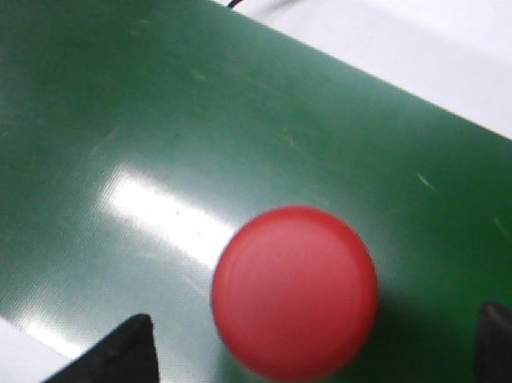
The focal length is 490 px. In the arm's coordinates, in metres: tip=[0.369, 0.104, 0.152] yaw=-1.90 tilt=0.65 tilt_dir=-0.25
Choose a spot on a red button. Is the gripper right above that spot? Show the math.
Red button: pixel (293, 291)
Going straight down, the gripper lands at: (321, 346)
Gap right in the picture ≈ -0.005 m
Gap up in the picture ≈ 0.012 m
Picture right, in the arm's axes = (cos(yaw), sin(yaw)) = (cos(-1.90), sin(-1.90)) = (-0.323, -0.946)
Picture up, in the arm's axes = (-sin(yaw), cos(yaw)) = (0.946, -0.323)
Move = gap right × picture right + gap up × picture up = -0.005 × (-0.323, -0.946) + 0.012 × (0.946, -0.323) = (0.013, 0.001) m
New position = tip + move = (0.369, 0.104) + (0.013, 0.001) = (0.382, 0.105) m
Distance to move = √(0.013² + 0.001²) = 0.013 m
Lined up (within 0.02 m)? 0.013 < 0.02, so yes
